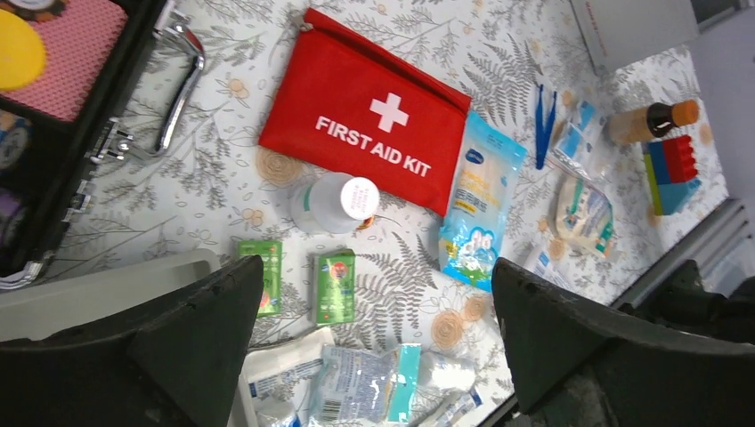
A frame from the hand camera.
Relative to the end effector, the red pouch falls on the left.
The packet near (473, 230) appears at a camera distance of forty centimetres.
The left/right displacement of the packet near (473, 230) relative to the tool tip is ten centimetres to the right.
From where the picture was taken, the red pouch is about thirty-four centimetres away.
